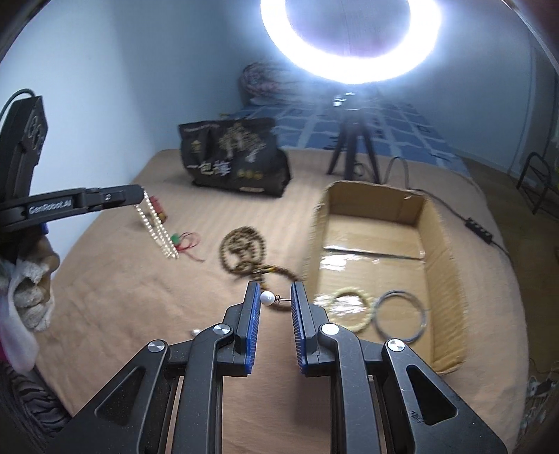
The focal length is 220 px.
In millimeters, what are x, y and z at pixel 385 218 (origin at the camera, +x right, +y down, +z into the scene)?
(175, -14, 328)

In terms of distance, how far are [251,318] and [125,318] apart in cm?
28.5

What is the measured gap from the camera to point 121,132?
0.468 metres

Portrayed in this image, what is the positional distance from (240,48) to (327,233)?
1187 millimetres

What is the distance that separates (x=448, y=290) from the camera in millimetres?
187

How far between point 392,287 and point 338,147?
10.82 inches

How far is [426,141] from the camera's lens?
0.619m

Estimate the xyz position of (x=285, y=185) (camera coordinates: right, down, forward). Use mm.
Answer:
(12, -83, 426)

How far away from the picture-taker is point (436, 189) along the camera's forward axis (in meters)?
0.388

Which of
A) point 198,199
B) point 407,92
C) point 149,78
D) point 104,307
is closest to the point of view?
point 104,307

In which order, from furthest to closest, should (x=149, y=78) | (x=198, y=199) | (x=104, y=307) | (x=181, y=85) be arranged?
1. (x=181, y=85)
2. (x=149, y=78)
3. (x=198, y=199)
4. (x=104, y=307)

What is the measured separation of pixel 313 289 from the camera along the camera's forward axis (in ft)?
0.771

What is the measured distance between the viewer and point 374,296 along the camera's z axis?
0.784 ft

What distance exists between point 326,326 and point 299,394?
160mm

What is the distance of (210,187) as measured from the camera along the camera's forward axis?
0.460 metres

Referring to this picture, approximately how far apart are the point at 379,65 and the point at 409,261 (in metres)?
0.283

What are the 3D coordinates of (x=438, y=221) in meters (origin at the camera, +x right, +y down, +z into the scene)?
(0.220, -0.009, 0.239)

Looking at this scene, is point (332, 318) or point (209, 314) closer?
point (332, 318)

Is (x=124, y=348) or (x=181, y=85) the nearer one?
(x=124, y=348)

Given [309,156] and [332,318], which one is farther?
[309,156]

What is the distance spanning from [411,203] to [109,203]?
0.382 m

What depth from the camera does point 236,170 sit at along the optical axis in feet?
1.318

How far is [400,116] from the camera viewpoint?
2.754 ft
